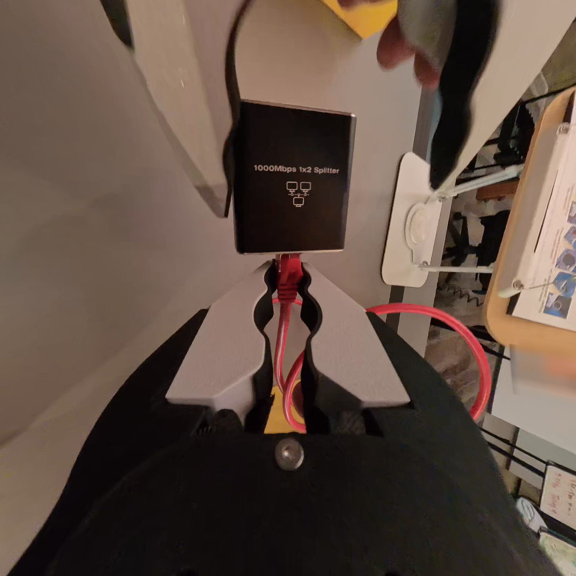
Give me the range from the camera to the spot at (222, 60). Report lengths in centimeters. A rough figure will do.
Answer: ~6 centimeters
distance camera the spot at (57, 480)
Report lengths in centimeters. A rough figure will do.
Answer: ~21 centimeters
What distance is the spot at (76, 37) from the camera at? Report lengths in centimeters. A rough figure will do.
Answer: ~17 centimeters
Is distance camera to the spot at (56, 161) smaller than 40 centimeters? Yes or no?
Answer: yes
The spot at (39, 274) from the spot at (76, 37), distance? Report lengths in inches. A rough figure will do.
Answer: ~7 inches
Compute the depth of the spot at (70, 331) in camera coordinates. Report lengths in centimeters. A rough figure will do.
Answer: ~20 centimeters
